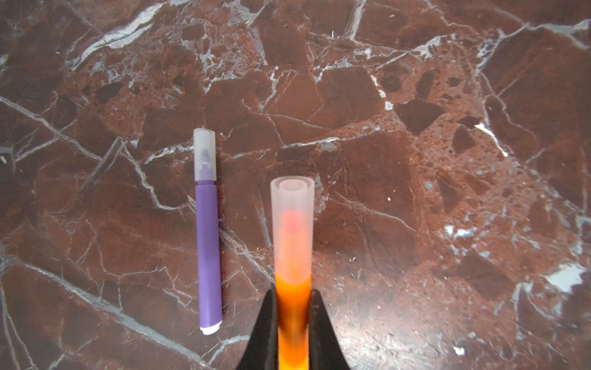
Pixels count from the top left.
Question: How far should the jaws open to grab the capped purple marker pen located at (207, 249) in mm?
Answer: 15 mm

Question: Determine the distance from the capped purple marker pen located at (207, 249) to the red-brown marble tabletop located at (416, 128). (in mm)
Answer: 168 mm

Question: Looking at this photo, what's the depth of the red-brown marble tabletop in mm?
Answer: 145 mm

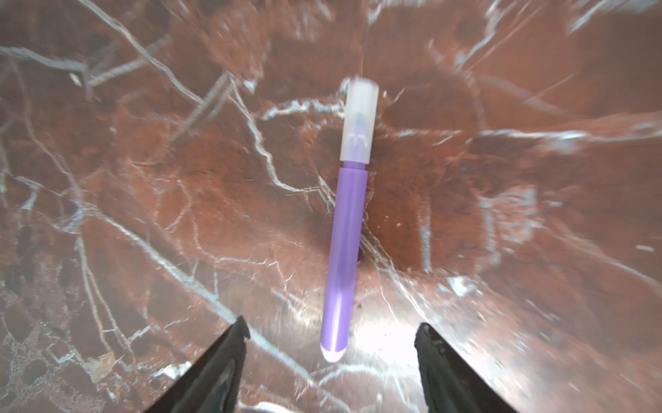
Question: How far should the jaws open to grab the capped purple pen in mm?
Answer: 15 mm

Question: Looking at this photo, what's the depth of the capped purple pen in mm?
Answer: 119 mm

